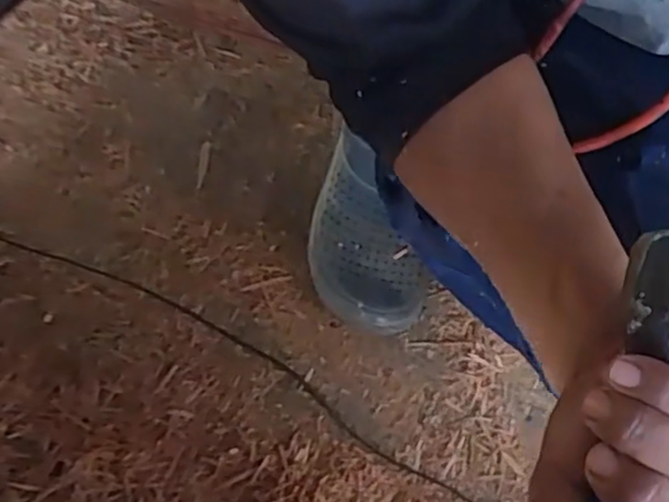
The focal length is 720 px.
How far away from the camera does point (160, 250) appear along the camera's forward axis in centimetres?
72.2

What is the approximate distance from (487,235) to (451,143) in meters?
0.048

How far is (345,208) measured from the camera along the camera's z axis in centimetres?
61.8

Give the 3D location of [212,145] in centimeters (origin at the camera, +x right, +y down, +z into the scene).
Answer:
(-10.8, -10.0, 74.5)

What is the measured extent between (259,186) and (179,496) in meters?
0.281

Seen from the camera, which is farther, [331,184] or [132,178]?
[132,178]

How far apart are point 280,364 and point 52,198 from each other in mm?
276

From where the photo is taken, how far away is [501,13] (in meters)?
0.388

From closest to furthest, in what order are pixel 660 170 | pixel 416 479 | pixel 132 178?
pixel 660 170
pixel 416 479
pixel 132 178

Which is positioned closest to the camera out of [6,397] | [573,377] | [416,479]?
[573,377]

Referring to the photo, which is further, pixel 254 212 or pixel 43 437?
pixel 254 212

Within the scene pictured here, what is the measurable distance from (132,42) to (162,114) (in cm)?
8.5

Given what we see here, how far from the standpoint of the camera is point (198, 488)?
62.9 centimetres

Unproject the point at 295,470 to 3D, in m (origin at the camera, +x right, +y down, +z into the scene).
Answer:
(-0.027, 0.182, 0.615)

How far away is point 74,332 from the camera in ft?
2.369

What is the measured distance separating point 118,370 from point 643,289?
546 mm

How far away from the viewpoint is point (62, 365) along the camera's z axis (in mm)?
714

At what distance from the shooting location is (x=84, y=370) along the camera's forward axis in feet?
2.305

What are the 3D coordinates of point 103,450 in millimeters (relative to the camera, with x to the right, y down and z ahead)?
(-179, 164, 647)

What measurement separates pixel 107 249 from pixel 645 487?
60.5 cm

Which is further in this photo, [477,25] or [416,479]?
[416,479]

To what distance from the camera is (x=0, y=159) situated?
0.795m

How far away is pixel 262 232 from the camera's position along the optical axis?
0.703m
